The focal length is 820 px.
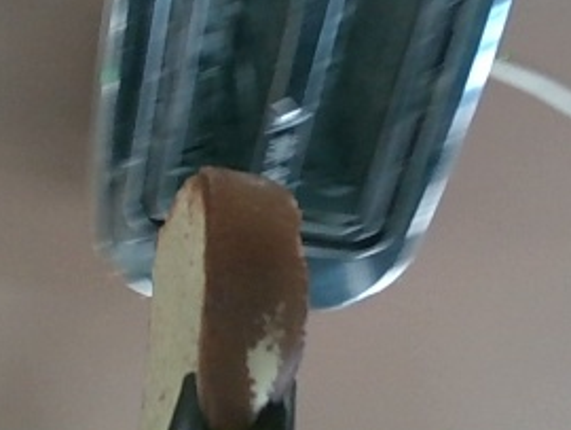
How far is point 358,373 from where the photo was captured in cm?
69.4

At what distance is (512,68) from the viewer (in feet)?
1.80

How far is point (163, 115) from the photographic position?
0.34 metres

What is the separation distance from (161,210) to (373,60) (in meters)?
0.11

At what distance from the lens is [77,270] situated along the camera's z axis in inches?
23.68

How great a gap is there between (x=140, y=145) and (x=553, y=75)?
1.092 feet

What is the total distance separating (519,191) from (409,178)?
26.5 cm

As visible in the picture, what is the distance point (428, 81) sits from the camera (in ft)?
1.13

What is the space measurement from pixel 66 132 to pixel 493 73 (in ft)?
0.95

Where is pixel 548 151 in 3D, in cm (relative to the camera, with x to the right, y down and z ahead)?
(19.2, -4.7, 59.2)

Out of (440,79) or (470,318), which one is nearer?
(440,79)

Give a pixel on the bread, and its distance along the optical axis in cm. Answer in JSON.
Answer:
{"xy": [227, 306], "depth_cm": 14.9}

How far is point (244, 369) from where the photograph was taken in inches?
5.75

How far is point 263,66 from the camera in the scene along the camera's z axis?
1.097 ft

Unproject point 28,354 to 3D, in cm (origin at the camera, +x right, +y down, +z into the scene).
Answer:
(-19.6, 10.5, 64.1)

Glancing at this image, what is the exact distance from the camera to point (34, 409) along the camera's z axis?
673 mm

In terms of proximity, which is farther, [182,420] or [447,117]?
[447,117]

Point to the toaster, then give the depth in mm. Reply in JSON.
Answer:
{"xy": [309, 92], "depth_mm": 341}

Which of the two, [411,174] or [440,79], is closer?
[440,79]
